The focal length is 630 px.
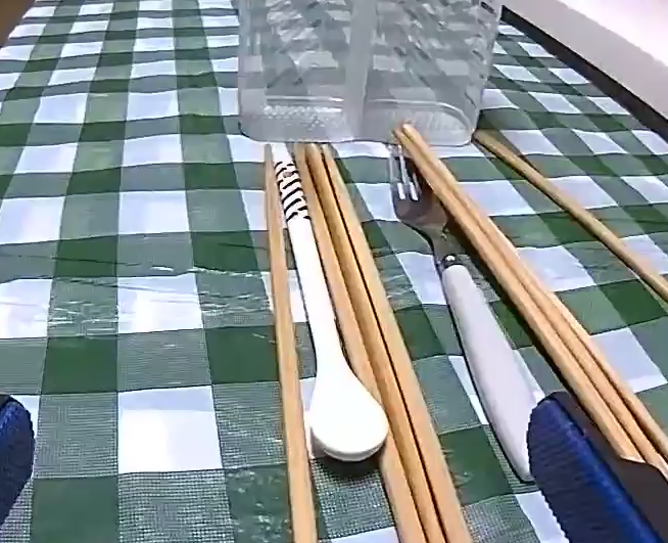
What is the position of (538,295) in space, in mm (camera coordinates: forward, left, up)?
(245, -83, -10)

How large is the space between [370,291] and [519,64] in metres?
0.348

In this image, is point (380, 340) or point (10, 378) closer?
point (10, 378)

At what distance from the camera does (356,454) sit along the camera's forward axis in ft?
0.570

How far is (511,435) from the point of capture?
190 millimetres

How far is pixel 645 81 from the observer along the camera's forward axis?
414 millimetres

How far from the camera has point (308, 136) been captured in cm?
34.4

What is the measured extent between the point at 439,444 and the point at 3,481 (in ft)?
0.429

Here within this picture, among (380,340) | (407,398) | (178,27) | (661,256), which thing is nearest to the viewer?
(407,398)

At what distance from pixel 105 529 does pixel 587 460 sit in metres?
0.128

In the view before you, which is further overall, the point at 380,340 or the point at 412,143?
the point at 412,143

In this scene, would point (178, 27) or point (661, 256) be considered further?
point (178, 27)

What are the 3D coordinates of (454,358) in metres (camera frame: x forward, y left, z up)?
(0.225, -0.044, -0.032)

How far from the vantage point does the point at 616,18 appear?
47.9cm

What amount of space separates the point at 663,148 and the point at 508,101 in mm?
120

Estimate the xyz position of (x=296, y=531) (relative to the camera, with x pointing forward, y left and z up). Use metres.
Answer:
(0.162, 0.009, -0.071)

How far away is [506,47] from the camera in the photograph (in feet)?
1.756

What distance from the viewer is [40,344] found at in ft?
0.673

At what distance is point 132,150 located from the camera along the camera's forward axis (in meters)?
0.317

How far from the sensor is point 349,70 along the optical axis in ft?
1.071

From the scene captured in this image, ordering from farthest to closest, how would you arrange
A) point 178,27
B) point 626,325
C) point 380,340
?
point 178,27 → point 626,325 → point 380,340

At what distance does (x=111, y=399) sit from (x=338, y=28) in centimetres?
21.9

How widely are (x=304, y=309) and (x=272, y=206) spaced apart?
0.219 feet
